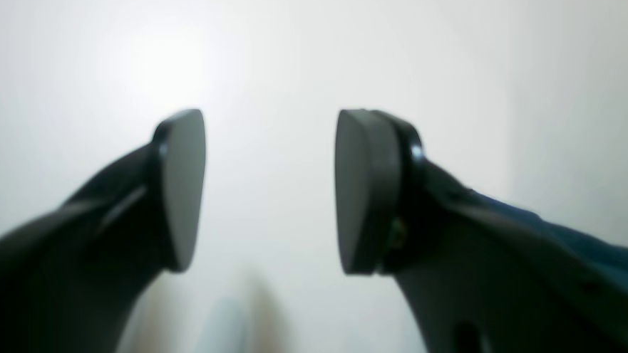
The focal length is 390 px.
Query: The spot at <150, 204> closer than 2.4 inches to the lens?
Options: No | Yes
Result: No
Query: Need to know the nearer one: the spot at <468, 245> or the spot at <606, 113>.
Options: the spot at <606, 113> | the spot at <468, 245>
Result: the spot at <468, 245>
Query: Which of these is closer to the viewer: the spot at <505, 132> or the spot at <218, 215>?
Options: the spot at <505, 132> | the spot at <218, 215>
Result: the spot at <218, 215>
Query: What distance separates the spot at <192, 1> from the camera?
Options: 22.5 inches | 8.0 inches | 13.4 inches | 4.8 inches
Result: 8.0 inches
Query: Depth to the spot at <373, 343>, please.
Options: 1.5 inches | 7.8 inches | 2.5 inches | 4.5 inches
Result: 7.8 inches
Query: What's the spatial distance between the spot at <373, 343> and the spot at <606, 113>?
Options: 19.4 inches | 3.0 inches | 10.5 inches | 5.6 inches
Result: 10.5 inches
Query: What's the distance between the spot at <468, 245> and the spot at <505, 132>?
Options: 15.2 inches | 8.9 inches
Result: 8.9 inches
Query: What is the Euclidean distance between the spot at <150, 204> and the spot at <192, 1>?
Options: 6.4 inches | 13.9 inches | 3.0 inches
Result: 6.4 inches
